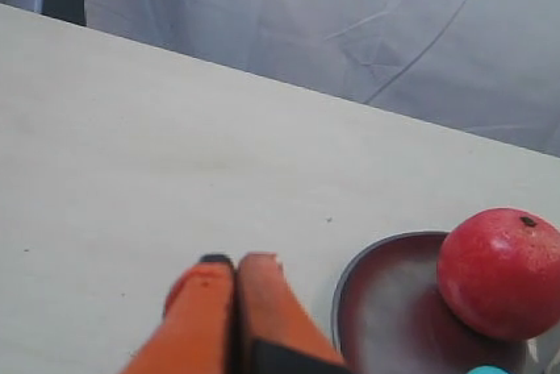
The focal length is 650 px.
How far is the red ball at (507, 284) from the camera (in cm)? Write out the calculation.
Physical size ≈ 8.2 cm
Opposite edges: (507, 208), (507, 340)
Size in pixels = 340 − 208 = 132 px
Distance = focal length × physical size / size in pixels = 650 × 8.2 / 132 = 40.4 cm
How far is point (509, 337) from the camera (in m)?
0.411
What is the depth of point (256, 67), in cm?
88.2
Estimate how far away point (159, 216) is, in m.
0.457
